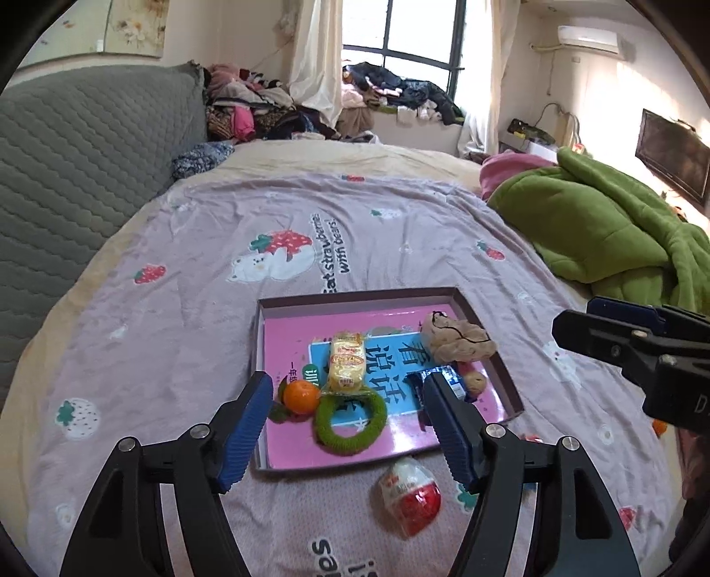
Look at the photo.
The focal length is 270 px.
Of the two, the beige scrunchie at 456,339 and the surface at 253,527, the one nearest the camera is the surface at 253,527.
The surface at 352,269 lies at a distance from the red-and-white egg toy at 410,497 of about thirty-seven centimetres.
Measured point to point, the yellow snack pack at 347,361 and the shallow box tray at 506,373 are twenty centimetres apart.
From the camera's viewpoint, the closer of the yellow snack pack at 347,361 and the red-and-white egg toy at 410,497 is the red-and-white egg toy.
